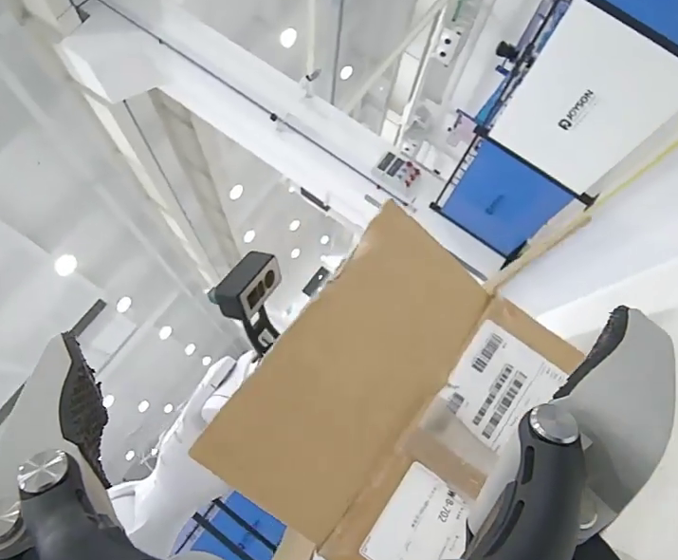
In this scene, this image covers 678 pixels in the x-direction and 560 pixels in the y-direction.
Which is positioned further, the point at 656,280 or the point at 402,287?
the point at 656,280

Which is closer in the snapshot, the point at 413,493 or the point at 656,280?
the point at 413,493

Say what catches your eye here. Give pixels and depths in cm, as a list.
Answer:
- labels [491, 382]: 33.2 cm

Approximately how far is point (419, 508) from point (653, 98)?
3386mm

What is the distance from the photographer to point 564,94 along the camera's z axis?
10.345 feet

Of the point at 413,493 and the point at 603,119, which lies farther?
the point at 603,119

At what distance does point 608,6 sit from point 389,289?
311.2cm

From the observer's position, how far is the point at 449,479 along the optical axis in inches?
12.33

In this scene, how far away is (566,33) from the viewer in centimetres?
281.4

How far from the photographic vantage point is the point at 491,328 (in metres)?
0.34

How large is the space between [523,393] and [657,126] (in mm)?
3398

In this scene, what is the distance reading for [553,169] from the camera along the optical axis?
3.71m

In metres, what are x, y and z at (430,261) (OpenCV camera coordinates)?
(0.064, -0.012, 0.345)

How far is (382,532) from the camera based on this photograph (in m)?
0.30

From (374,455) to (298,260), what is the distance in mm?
6239

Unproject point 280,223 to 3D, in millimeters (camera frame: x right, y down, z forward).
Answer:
(-925, -776, 6572)

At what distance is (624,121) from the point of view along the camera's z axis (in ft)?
9.96

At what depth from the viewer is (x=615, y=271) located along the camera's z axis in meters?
2.49
